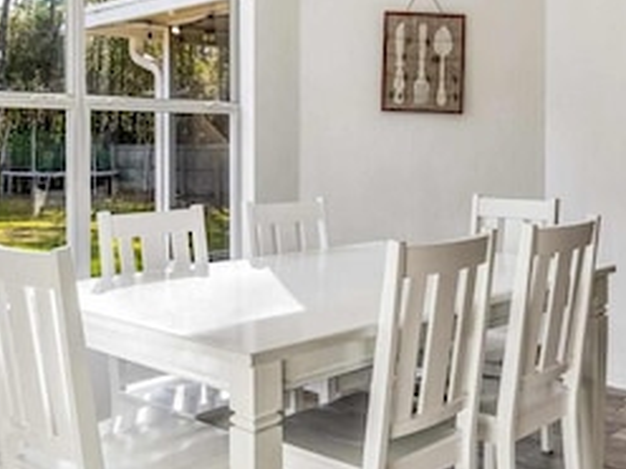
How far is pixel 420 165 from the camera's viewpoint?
13.4ft

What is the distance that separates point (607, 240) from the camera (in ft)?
12.8

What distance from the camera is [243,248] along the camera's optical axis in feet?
12.7

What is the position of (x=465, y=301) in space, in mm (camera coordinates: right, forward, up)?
(375, 2054, -159)

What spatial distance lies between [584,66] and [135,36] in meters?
2.05

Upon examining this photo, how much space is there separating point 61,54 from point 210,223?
37.3 inches

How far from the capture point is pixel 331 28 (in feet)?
12.9

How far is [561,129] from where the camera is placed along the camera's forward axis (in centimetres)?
404

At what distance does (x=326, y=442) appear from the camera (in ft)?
6.91

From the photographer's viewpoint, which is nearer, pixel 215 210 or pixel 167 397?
pixel 167 397

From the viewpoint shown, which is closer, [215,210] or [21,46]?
[21,46]

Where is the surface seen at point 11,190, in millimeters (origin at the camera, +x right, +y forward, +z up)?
(-1078, 3242, 171)

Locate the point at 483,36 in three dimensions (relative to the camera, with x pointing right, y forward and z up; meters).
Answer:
(0.84, 4.03, 0.97)

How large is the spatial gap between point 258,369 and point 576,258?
1.06m

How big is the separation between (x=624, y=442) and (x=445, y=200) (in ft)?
4.70

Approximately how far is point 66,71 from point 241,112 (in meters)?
0.80

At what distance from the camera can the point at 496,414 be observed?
7.55ft

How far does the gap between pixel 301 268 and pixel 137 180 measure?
1093mm

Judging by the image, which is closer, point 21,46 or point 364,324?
point 364,324

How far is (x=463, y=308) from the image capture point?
2055 millimetres

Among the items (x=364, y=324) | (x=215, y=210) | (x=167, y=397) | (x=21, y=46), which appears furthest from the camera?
(x=215, y=210)

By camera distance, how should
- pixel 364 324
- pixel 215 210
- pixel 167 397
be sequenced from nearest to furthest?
pixel 364 324, pixel 167 397, pixel 215 210

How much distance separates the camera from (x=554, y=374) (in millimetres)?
2395
